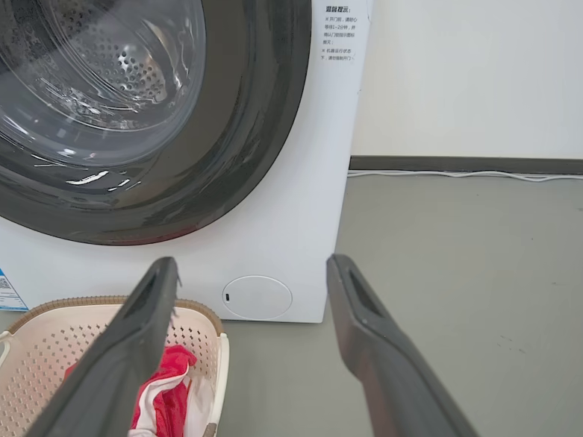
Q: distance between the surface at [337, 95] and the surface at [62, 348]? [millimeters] The distance is about 517 millimetres.
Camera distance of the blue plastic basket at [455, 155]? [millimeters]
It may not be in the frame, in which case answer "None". None
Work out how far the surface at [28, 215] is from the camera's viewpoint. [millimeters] 425 millimetres from the camera.
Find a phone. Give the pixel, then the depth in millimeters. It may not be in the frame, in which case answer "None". None
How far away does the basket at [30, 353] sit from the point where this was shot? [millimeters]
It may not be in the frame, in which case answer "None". About 461 millimetres.
